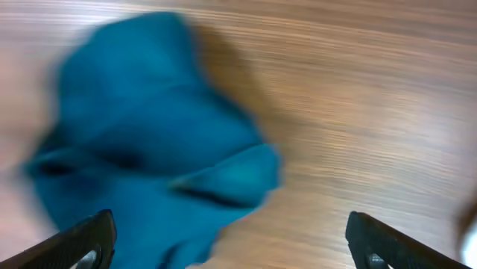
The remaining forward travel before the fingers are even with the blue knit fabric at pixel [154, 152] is 164 mm.
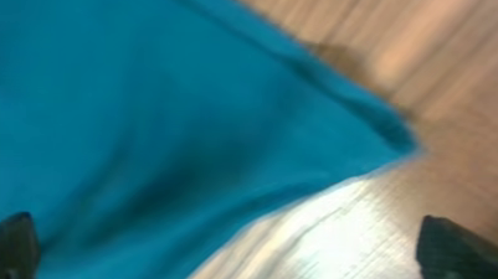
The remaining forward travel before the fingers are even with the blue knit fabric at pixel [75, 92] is 117 mm.
